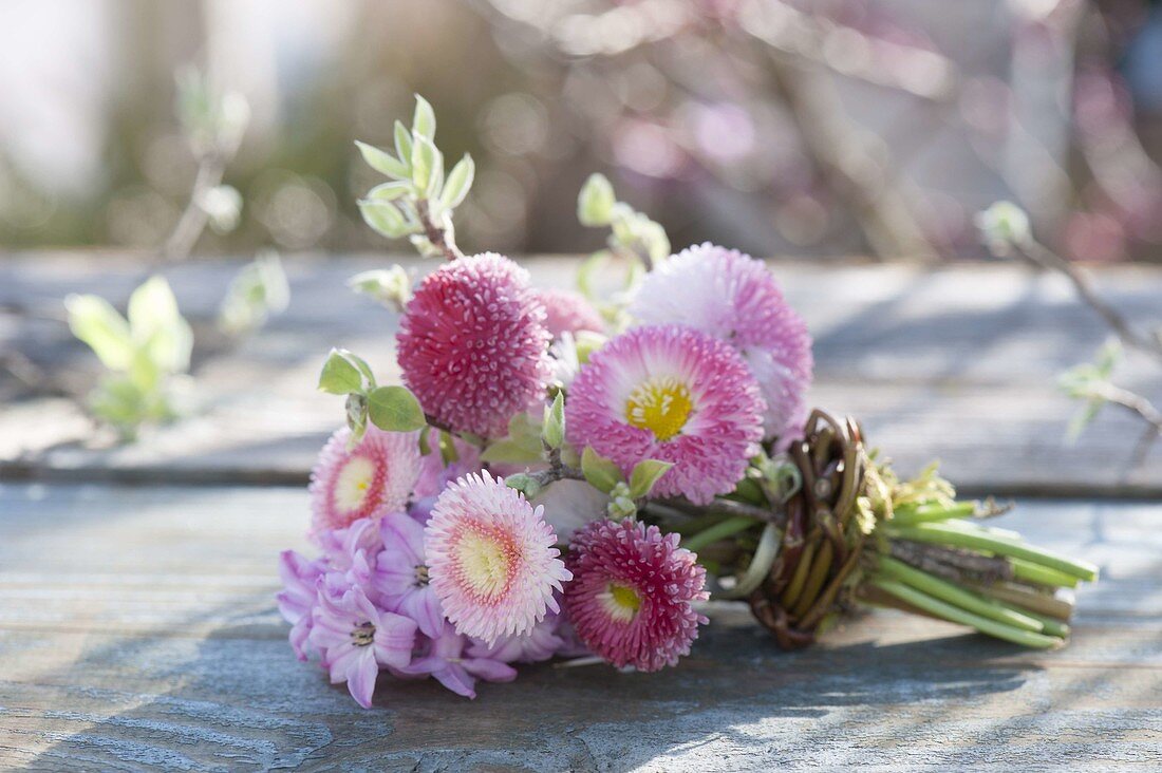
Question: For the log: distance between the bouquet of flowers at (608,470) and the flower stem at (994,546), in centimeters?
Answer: 9.6 cm.

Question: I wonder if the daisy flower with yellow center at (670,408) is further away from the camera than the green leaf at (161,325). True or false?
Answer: False.

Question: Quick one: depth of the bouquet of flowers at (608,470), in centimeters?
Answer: 36.9 cm.

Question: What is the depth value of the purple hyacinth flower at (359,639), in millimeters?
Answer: 365 mm.

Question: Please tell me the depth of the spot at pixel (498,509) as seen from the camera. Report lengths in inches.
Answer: 13.8 in.

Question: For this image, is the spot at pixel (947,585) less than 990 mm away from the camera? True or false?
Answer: True.

